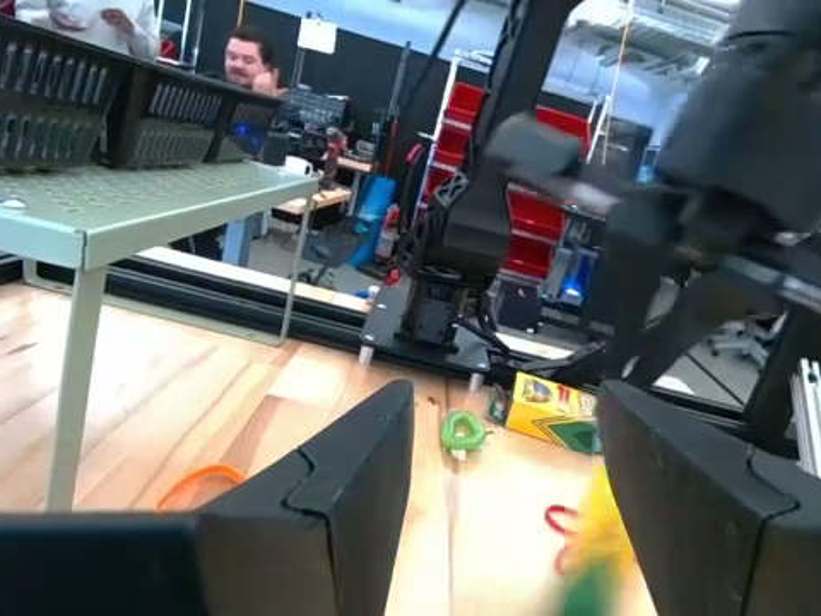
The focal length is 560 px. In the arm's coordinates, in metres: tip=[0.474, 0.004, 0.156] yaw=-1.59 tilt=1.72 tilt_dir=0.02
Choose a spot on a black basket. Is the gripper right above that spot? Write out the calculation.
Black basket: pixel (12, 86)
Spot straight below the gripper: below the picture
Offset right in the picture ≈ -0.177 m
Offset up in the picture ≈ 0.094 m
Picture right, in the arm's axes = (cos(yaw), sin(yaw)) = (cos(-1.59), sin(-1.59)) = (-0.019, -1.000)
Picture up, in the arm's axes = (-sin(yaw), cos(yaw)) = (1.000, -0.019)
Move = offset right × picture right + offset up × picture up = -0.177 × (-0.019, -1.000) + 0.094 × (1.000, -0.019) = (0.097, 0.175) m
Target = tip + move = (0.474, 0.004) + (0.097, 0.175) = (0.571, 0.179) m
Length of the move = √(0.097² + 0.175²) = 0.200 m
Lined up (within 0.02 m)? 0.200 ≥ 0.02, so no
